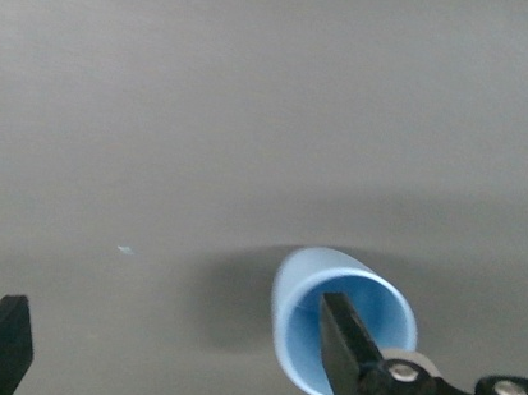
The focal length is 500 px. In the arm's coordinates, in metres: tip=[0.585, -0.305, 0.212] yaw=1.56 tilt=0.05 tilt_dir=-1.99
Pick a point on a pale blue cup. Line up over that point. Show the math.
Pale blue cup: pixel (311, 272)
Spot straight below the gripper: (207, 199)
Offset right in the picture: about 0.068 m
Offset up in the picture: about -0.033 m
Picture right, in the arm's axes = (cos(yaw), sin(yaw)) = (cos(1.56), sin(1.56)) = (0.011, 1.000)
Picture up, in the arm's axes = (-sin(yaw), cos(yaw)) = (-1.000, 0.011)
Move = offset right * picture right + offset up * picture up = 0.068 * (0.011, 1.000) + (-0.033) * (-1.000, 0.011) = (0.034, 0.068) m
New position = tip + move = (0.585, -0.305) + (0.034, 0.068) = (0.619, -0.237) m
Length of the move = sqrt(0.034^2 + 0.068^2) = 0.076 m
Already lined up (within 0.02 m)? 0.076 >= 0.02, so no
